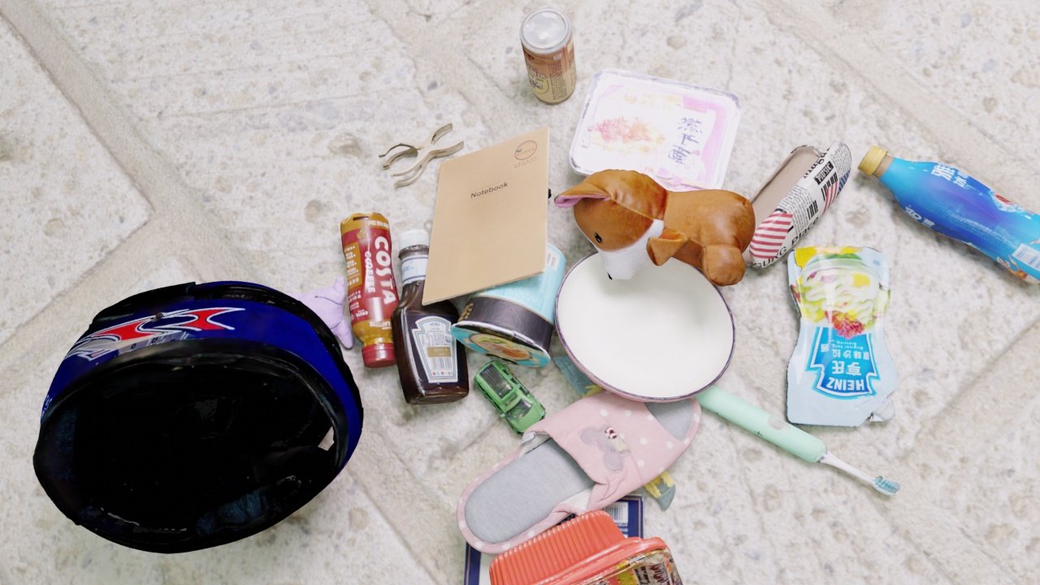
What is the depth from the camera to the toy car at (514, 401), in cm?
81.3
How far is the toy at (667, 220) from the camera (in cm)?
77.5
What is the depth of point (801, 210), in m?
0.76
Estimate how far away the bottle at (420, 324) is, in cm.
83.0
